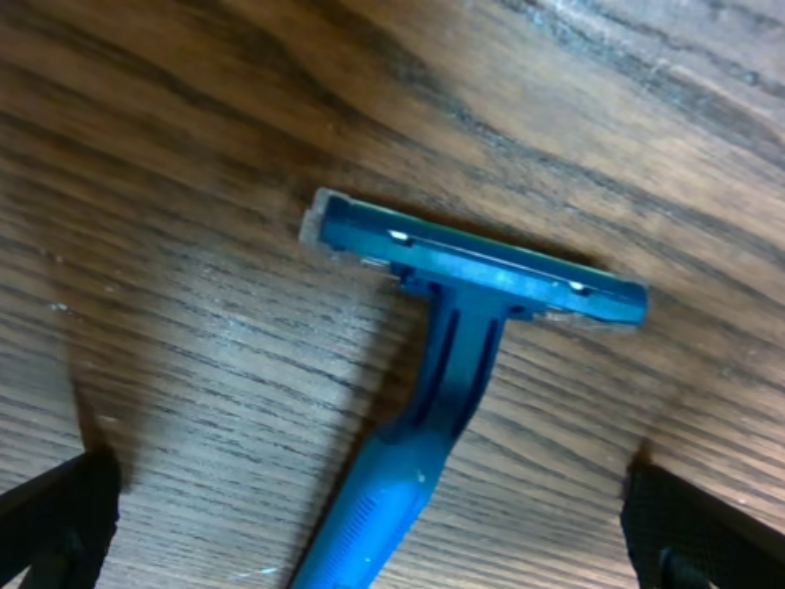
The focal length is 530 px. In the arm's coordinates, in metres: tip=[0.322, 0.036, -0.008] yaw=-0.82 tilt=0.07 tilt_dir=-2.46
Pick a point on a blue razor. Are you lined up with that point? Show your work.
Blue razor: at (473, 311)
Spot straight below the gripper: (363, 477)
Error right in the picture ≈ 0.013 m
Error up in the picture ≈ 0.044 m
Picture right, in the arm's axes = (cos(yaw), sin(yaw)) = (cos(-0.82), sin(-0.82)) = (0.682, -0.731)
Picture up, in the arm's axes = (-sin(yaw), cos(yaw)) = (0.731, 0.682)
Move = error right × picture right + error up × picture up = 0.013 × (0.682, -0.731) + 0.044 × (0.731, 0.682) = (0.041, 0.021) m
Goal = tip + move = (0.322, 0.036) + (0.041, 0.021) = (0.363, 0.057) m
Length of the move = √(0.041² + 0.021²) = 0.046 m
Lined up (within 0.02 m)? 0.046 ≥ 0.02, so no
